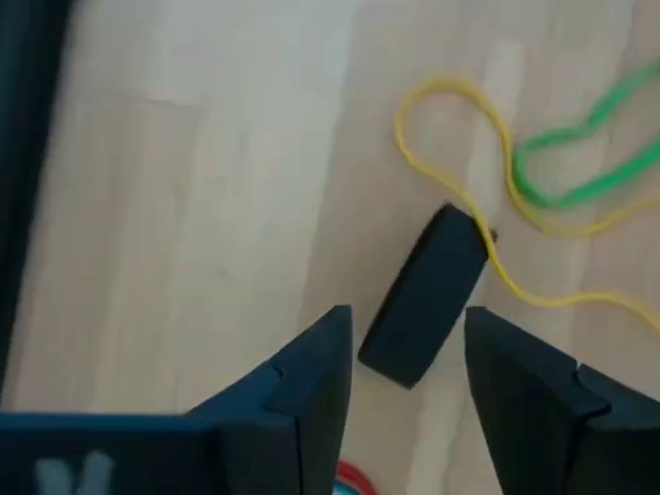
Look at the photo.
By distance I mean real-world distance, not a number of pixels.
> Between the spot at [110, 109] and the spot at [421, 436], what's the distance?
15.8 centimeters.
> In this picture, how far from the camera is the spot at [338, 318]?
9.7 centimeters.
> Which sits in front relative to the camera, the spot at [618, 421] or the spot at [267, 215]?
The spot at [618, 421].
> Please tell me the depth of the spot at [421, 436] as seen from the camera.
14.7 centimeters.
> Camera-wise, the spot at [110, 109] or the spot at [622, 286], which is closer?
The spot at [622, 286].
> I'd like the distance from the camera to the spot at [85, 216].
16.6 centimeters.
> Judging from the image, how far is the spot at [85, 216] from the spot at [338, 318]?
11.5 centimeters.
